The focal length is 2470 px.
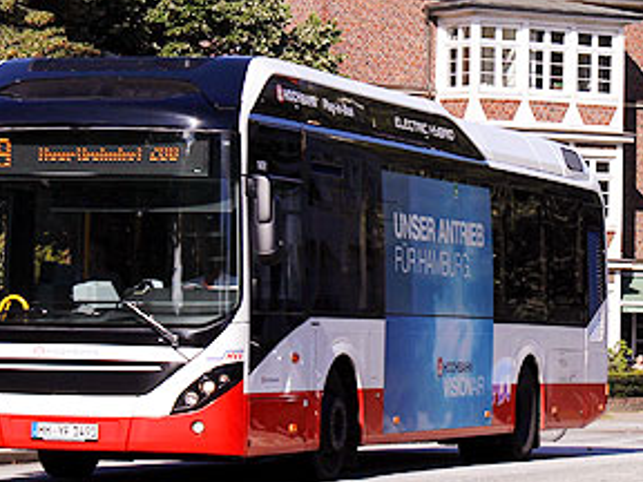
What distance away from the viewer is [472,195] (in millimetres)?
24704

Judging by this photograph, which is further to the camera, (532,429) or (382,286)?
(532,429)

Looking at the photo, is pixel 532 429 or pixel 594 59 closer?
pixel 532 429

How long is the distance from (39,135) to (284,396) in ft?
9.39

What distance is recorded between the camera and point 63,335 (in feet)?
62.8

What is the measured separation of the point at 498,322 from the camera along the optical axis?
25512 mm

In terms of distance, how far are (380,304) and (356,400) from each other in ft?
3.16

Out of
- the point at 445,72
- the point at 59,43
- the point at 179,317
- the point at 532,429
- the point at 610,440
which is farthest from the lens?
the point at 445,72

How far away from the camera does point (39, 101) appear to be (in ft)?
64.1

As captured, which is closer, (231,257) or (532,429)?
(231,257)

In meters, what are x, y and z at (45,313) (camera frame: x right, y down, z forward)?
(-2.11, 0.55, 19.21)

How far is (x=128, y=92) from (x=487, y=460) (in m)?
8.72

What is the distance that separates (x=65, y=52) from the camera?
46.5 meters

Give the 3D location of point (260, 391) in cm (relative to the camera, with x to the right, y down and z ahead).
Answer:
(-47, 117, 1937)

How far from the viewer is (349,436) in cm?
2184

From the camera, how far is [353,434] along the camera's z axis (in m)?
21.9

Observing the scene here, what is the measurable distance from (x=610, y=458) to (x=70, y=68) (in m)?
11.0

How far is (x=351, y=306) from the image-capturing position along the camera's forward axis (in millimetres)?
21520

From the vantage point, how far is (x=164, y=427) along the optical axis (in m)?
19.0

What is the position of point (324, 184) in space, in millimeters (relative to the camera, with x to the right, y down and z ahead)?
(28, -479, 20862)

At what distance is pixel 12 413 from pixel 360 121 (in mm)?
4487

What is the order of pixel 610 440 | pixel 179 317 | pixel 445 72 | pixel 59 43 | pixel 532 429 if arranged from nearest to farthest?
pixel 179 317 → pixel 532 429 → pixel 610 440 → pixel 59 43 → pixel 445 72

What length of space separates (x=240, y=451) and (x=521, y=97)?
167 feet
